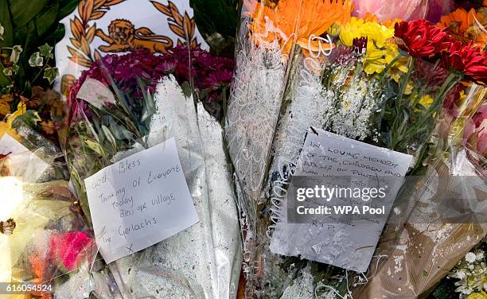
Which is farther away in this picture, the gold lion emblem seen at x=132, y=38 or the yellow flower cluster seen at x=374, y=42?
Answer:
I think the gold lion emblem.
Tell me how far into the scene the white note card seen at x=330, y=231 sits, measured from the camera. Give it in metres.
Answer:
Close to 1.005 metres.
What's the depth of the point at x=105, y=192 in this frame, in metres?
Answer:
Its depth is about 1.035 metres.
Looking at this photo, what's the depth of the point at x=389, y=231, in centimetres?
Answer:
Its depth is about 99.7 centimetres.
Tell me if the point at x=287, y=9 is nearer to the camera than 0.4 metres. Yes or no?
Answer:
no
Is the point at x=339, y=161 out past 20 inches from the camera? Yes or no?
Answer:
yes
